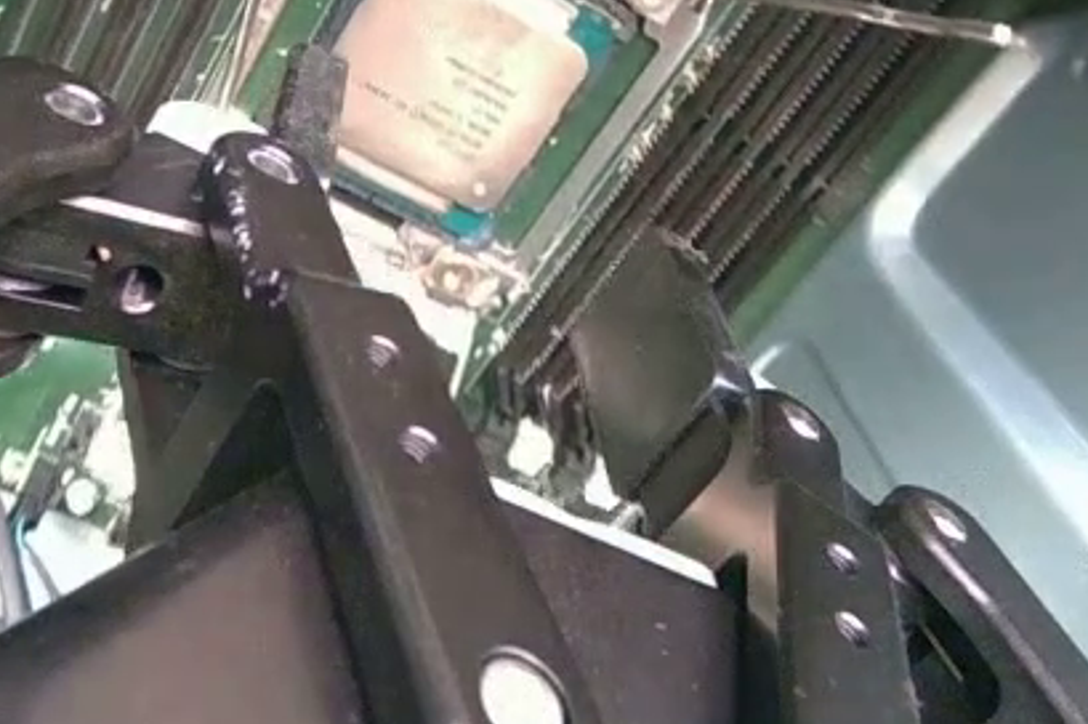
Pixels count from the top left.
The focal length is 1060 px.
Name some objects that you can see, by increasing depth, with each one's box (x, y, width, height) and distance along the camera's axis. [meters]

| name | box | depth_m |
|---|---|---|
| white connector | [505, 418, 51, 61] | 0.231 |
| cylindrical capacitor | [61, 476, 43, 43] | 0.258 |

